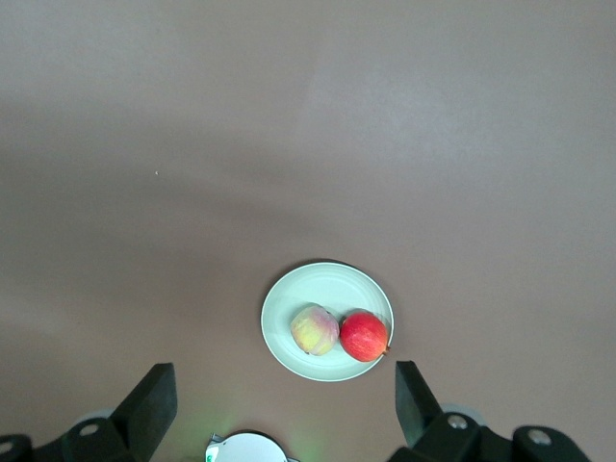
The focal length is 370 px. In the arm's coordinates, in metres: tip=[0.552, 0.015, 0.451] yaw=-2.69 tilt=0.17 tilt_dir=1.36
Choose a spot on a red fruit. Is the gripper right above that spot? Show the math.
Red fruit: at (362, 329)
Spot straight below the gripper: (330, 200)
Gap right in the image ≈ 0.054 m
Gap up in the image ≈ -0.196 m
Image right, in the arm's axes = (cos(yaw), sin(yaw)) = (cos(-2.69), sin(-2.69)) = (-0.900, -0.436)
Image up, in the arm's axes = (-sin(yaw), cos(yaw)) = (0.436, -0.900)
Move = gap right × image right + gap up × image up = 0.054 × (-0.900, -0.436) + (-0.196) × (0.436, -0.900) = (-0.134, 0.153) m
Target = tip + move = (0.552, 0.015) + (-0.134, 0.153) = (0.418, 0.168) m
Distance to move = √((-0.134)² + 0.153²) = 0.203 m
Lined up (within 0.02 m)? 0.203 ≥ 0.02, so no
